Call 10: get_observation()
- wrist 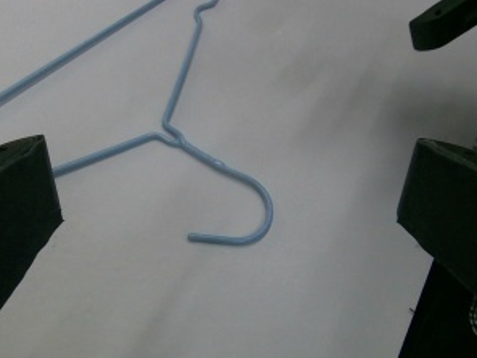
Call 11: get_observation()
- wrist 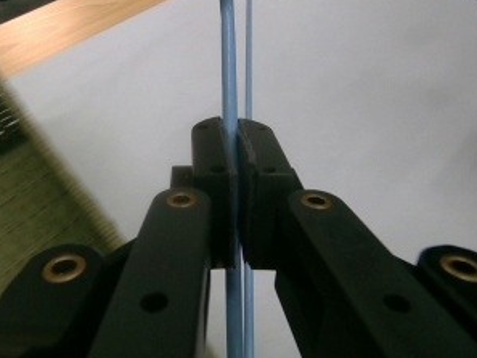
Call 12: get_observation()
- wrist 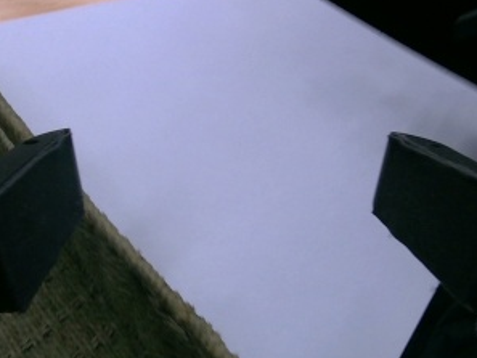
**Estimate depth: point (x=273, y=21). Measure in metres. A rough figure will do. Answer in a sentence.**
Seen from the camera, point (x=273, y=21) lies at a depth of 0.55 m.

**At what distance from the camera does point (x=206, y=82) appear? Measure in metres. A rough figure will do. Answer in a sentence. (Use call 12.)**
The camera sees point (x=206, y=82) at a depth of 0.40 m.

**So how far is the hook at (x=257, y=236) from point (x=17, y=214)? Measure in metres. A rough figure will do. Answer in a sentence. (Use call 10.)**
The hook at (x=257, y=236) and point (x=17, y=214) are 0.16 m apart.

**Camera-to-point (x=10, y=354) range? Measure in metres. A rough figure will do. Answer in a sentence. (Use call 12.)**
From where the picture was taken, point (x=10, y=354) is about 0.18 m away.

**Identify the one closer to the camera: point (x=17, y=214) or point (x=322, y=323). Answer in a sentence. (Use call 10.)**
Between point (x=17, y=214) and point (x=322, y=323), the lens is nearest to point (x=17, y=214).

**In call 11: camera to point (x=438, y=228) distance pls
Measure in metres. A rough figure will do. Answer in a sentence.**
From the look of it, point (x=438, y=228) is 0.36 m from the camera.

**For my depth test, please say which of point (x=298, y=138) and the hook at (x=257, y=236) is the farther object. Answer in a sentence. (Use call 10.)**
Of point (x=298, y=138) and the hook at (x=257, y=236), the more remote from the camera is point (x=298, y=138).

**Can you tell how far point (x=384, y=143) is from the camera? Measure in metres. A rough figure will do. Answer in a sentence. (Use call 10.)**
From the look of it, point (x=384, y=143) is 0.28 m from the camera.

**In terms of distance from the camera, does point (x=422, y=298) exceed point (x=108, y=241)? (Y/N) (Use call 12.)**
Y.

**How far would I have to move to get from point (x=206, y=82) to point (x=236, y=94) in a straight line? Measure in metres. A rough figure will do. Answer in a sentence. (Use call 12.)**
The direct distance between point (x=206, y=82) and point (x=236, y=94) works out to 0.04 m.

